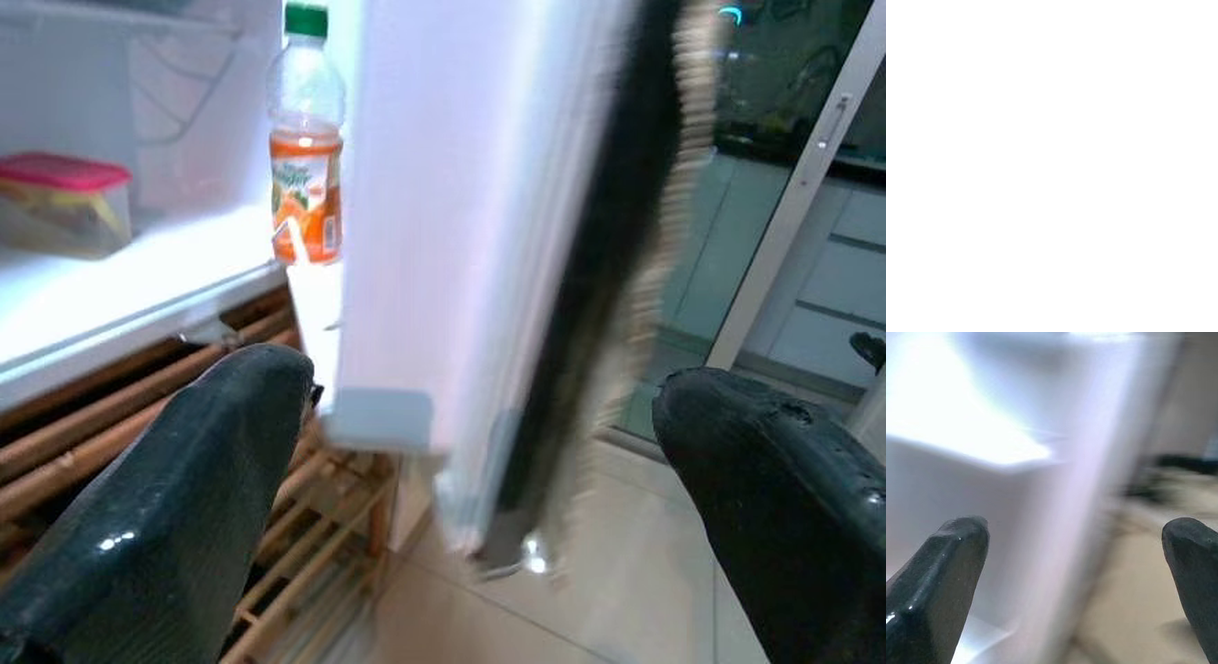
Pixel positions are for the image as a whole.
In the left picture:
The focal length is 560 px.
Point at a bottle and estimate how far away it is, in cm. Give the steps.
Location: (308, 137)
Edges: (271, 133), (338, 133)
Size in the image = 338 - 271 = 67 px
Real size: about 4.9 cm
Distance = focal length * real size / size in the image = 560 * 4.9 / 67 = 41.0 cm
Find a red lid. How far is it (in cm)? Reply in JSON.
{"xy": [67, 172], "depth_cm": 44.1}
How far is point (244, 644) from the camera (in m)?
0.610
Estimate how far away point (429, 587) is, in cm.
96.4
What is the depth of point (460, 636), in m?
0.901
